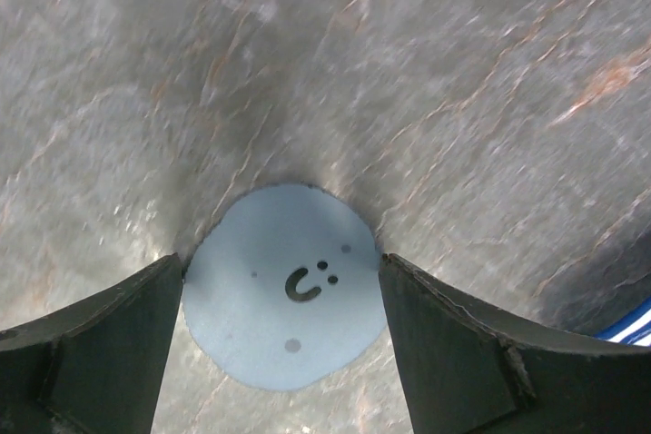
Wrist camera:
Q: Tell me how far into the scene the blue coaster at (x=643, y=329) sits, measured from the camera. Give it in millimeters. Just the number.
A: 142
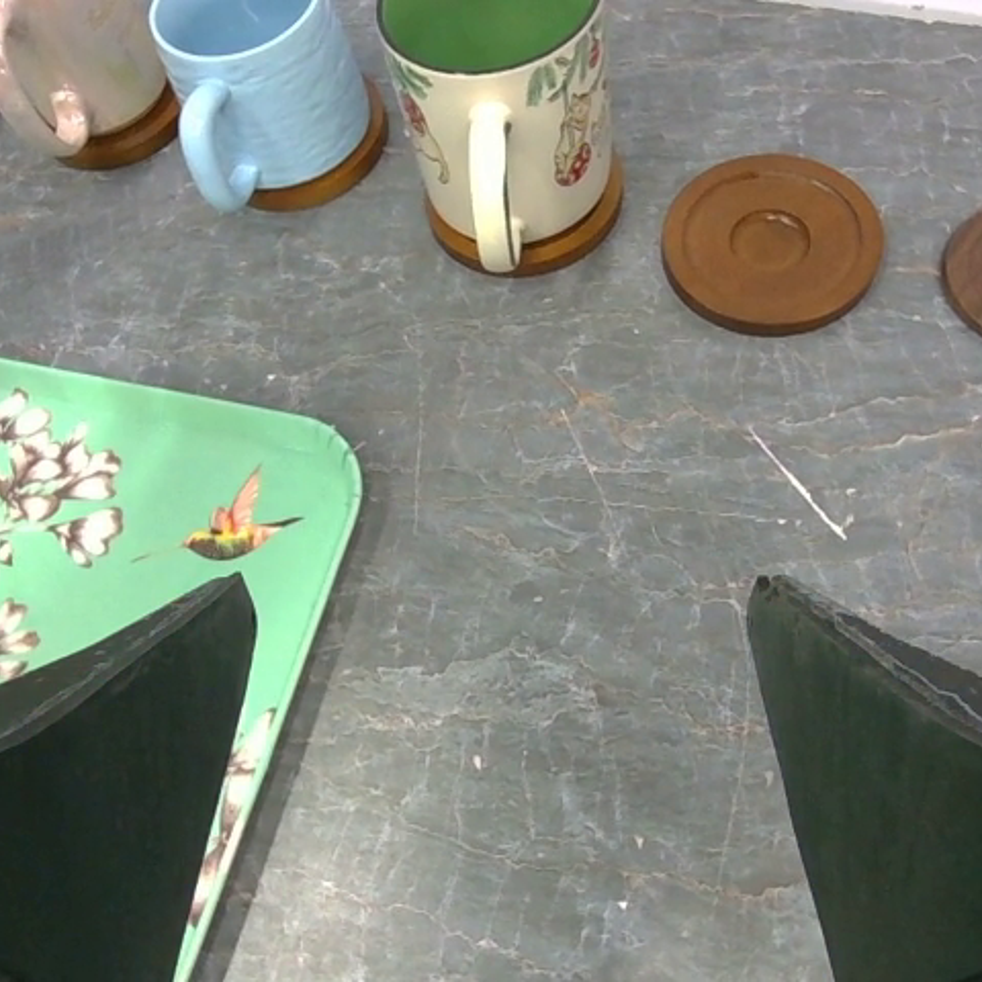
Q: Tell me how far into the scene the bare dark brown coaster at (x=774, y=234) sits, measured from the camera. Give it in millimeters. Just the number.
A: 454
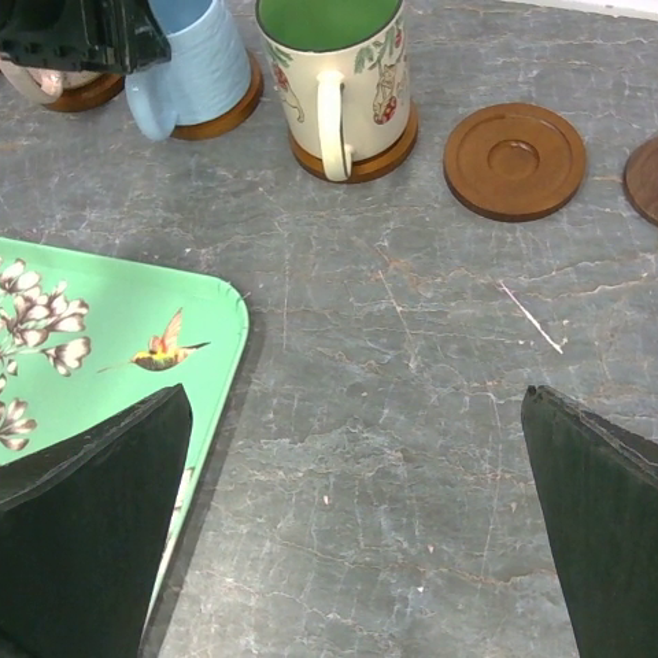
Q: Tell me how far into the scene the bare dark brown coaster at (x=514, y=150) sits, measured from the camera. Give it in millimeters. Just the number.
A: 471
